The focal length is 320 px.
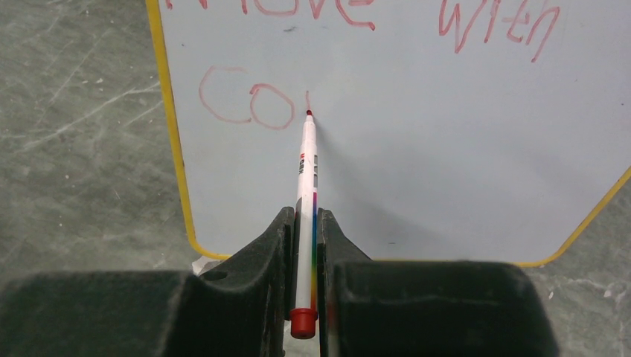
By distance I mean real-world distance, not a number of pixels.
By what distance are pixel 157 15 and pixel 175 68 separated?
0.093ft

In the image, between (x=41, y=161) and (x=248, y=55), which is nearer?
(x=248, y=55)

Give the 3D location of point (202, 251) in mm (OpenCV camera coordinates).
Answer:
(-103, 64, 278)

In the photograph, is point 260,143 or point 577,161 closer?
point 260,143

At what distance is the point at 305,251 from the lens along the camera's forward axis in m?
0.122

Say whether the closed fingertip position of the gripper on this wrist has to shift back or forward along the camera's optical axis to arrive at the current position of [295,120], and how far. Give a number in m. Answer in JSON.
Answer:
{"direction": "forward", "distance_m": 0.062}

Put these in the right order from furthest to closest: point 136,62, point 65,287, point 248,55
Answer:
point 136,62 → point 248,55 → point 65,287

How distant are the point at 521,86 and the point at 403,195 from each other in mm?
110

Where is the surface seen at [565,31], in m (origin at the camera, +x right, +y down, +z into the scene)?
(0.142, -0.085, 0.186)

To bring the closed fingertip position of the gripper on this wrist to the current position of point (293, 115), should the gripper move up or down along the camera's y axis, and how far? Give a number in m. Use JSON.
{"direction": "up", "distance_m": 0.059}

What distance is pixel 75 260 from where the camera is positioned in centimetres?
28.2

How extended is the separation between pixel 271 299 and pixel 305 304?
3.1 centimetres

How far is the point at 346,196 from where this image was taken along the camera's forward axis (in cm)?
25.4

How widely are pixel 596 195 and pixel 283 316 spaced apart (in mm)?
301

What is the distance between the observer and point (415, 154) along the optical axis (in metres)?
0.234

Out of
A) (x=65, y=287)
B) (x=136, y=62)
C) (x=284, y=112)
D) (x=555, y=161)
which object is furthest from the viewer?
(x=136, y=62)

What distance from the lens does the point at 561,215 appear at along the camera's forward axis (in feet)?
0.930

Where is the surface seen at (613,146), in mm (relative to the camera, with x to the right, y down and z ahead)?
(220, -23, 240)

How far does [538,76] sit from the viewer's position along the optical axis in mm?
202

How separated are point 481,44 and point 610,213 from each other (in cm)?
35.9

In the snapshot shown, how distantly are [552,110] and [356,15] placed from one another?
0.496 ft

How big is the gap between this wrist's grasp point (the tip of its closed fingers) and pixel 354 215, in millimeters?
123

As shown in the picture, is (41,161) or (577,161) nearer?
(577,161)

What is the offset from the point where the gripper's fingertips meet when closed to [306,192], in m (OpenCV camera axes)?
(-0.001, -0.012, 0.000)

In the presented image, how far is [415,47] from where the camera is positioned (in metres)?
0.187

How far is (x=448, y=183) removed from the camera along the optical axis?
253mm

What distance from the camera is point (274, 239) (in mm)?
107
